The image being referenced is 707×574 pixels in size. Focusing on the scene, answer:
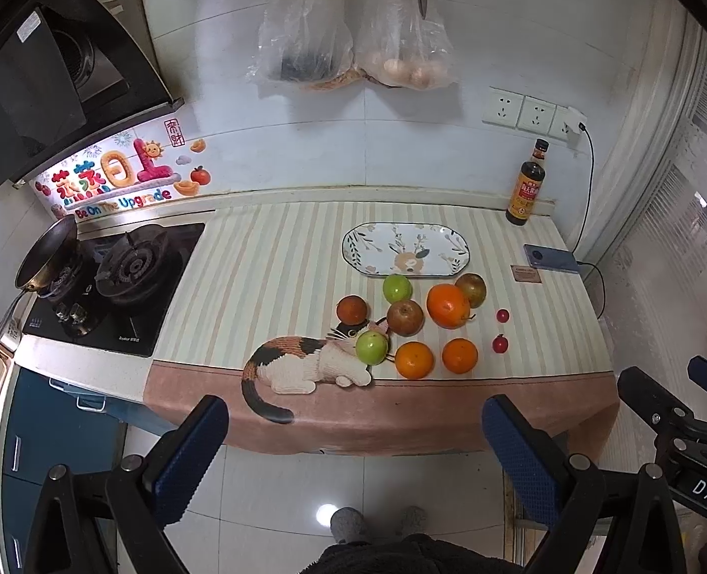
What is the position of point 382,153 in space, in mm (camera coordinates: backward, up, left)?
(-690, 320, -68)

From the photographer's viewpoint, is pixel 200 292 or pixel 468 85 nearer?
pixel 468 85

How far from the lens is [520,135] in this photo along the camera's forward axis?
0.599 m

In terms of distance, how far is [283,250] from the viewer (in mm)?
699

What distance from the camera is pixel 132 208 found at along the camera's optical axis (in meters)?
0.800

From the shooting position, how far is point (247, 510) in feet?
3.128

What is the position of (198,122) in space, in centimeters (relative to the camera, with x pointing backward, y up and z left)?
(-60.1, 40.3, 37.2)

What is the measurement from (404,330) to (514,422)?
1.466ft

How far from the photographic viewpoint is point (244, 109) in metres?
0.587

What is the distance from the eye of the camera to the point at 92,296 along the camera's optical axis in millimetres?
637

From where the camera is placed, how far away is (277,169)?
2.401ft

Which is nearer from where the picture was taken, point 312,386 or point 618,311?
point 312,386

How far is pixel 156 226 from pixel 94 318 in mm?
303

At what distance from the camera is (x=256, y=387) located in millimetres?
502

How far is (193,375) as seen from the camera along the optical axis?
20.22 inches

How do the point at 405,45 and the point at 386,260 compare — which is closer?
the point at 405,45

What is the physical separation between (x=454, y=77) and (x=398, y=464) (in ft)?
4.117

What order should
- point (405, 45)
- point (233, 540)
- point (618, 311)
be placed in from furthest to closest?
point (233, 540)
point (618, 311)
point (405, 45)

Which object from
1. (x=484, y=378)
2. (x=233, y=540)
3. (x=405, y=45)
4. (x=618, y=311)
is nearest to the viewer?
(x=405, y=45)

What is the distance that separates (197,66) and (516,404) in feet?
3.058

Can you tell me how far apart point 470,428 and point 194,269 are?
0.685 metres

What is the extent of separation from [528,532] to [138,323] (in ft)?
5.129

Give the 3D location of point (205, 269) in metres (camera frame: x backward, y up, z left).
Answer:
(-0.672, 0.046, 0.351)
